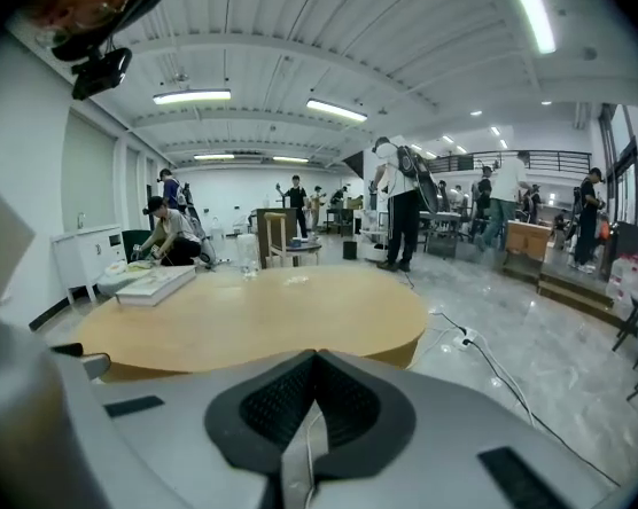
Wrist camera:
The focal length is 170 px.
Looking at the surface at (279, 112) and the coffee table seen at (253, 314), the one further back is the surface at (279, 112).
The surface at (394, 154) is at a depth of 1750 millimetres.
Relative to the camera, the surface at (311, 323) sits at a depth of 335 millimetres.
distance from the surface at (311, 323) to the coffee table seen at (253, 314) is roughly 137 millimetres
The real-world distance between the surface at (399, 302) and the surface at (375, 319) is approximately 114 millimetres.
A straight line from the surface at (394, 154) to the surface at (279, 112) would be 2824 millimetres long.
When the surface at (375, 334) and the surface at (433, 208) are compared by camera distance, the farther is the surface at (433, 208).
